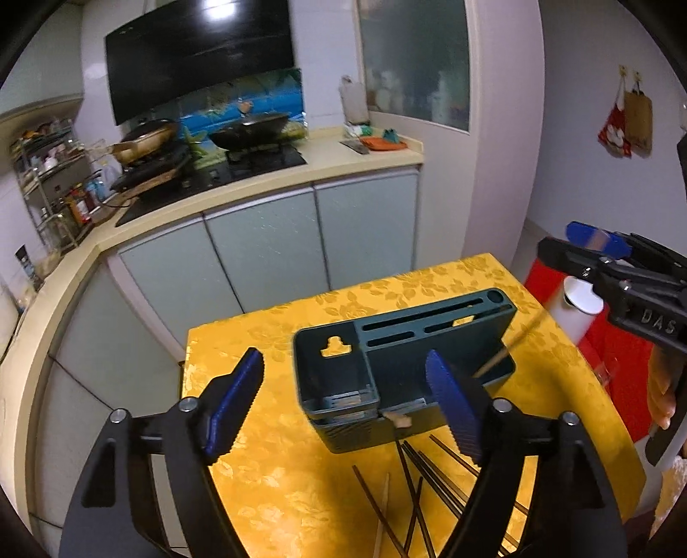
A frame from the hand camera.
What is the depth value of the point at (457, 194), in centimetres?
71.8 centimeters.

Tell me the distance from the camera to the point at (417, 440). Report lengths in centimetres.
28.0 centimeters.

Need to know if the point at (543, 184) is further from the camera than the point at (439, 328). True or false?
True.

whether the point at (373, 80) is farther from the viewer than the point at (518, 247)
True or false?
False.

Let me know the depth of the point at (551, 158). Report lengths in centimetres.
132.2 centimeters.

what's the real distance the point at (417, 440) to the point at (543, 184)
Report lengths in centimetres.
213.9 centimeters.

